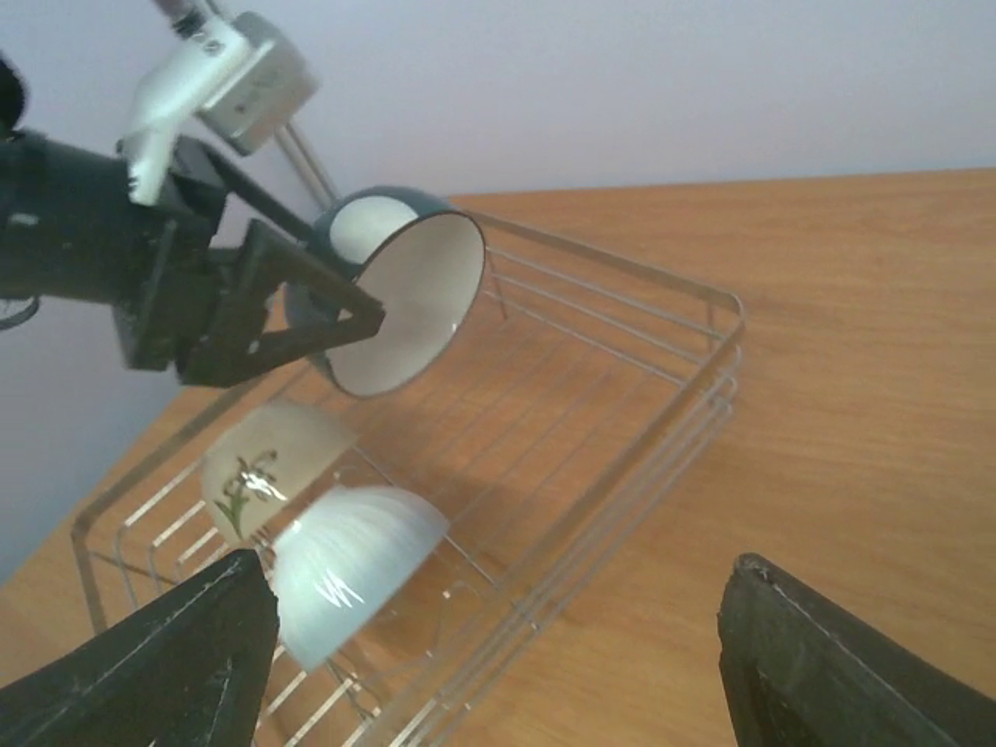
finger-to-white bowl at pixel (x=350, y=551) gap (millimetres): 248
